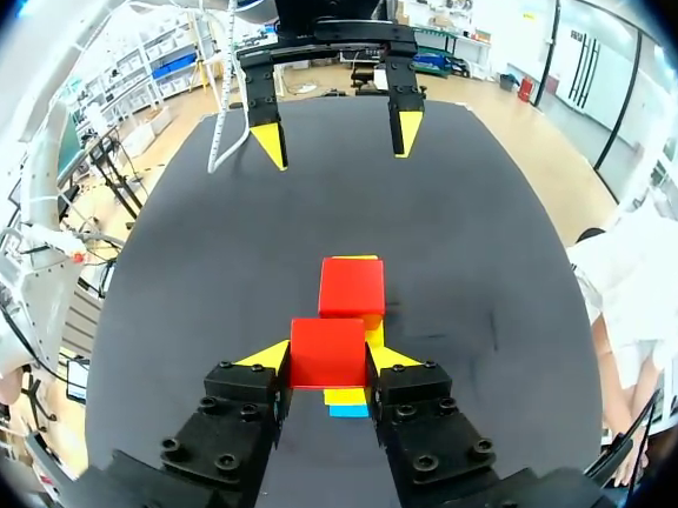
> please estimate depth for point (294,288)
Answer in a sentence.
The depth is 24 cm.
> Range to point (447,214)? Answer in a sentence.
I'd say 29 cm.
> Say the depth of point (506,382). Answer in a sentence.
It's 18 cm away.
> Is point (345,336) more remote from the camera than point (153,291)?
no
> If I'm looking through this camera, how far away is point (346,227)? Tell me briefly.
Approximately 29 cm.
> Along the viewing direction, how far away is point (194,169)? Tell me briefly.
Approximately 37 cm.
